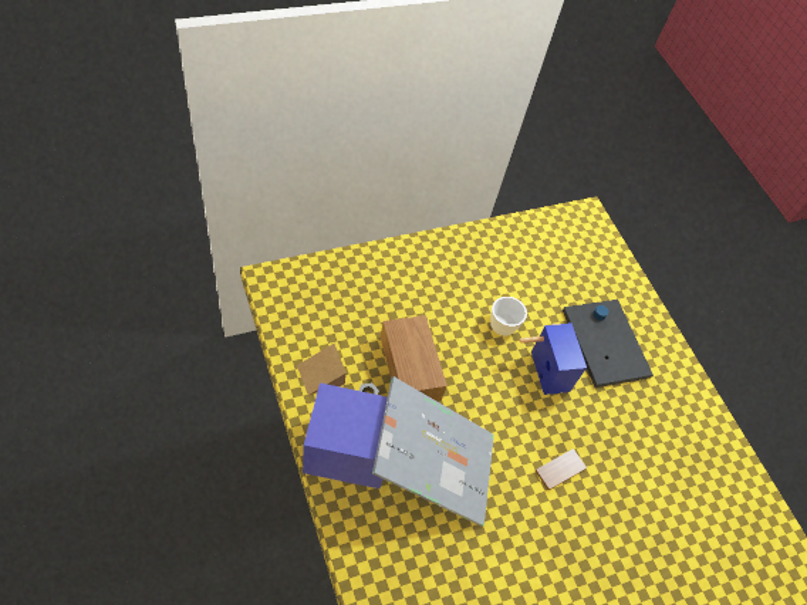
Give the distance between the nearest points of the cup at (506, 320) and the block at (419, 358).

Approx. 10 cm

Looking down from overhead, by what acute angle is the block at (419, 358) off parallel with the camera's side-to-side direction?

Approx. 76 deg

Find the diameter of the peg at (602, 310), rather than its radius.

Approx. 2 cm

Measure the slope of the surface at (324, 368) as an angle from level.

Approx. 32 deg

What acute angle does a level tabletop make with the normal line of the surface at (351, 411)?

Approx. 90 deg

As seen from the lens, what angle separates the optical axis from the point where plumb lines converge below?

Approx. 35 deg

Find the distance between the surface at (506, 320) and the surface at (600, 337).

Approx. 14 cm

